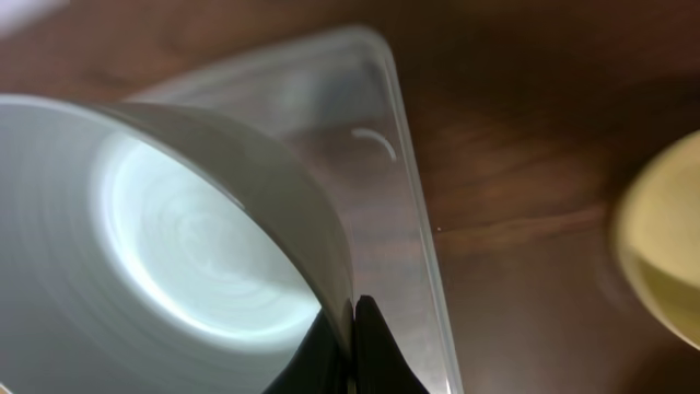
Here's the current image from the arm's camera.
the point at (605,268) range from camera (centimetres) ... 22
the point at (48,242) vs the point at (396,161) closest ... point at (48,242)
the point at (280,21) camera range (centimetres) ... 30
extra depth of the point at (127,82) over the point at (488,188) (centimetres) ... 10
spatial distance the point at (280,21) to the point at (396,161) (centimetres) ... 16
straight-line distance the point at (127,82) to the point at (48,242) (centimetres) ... 27
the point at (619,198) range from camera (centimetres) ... 22
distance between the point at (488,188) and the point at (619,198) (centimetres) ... 8
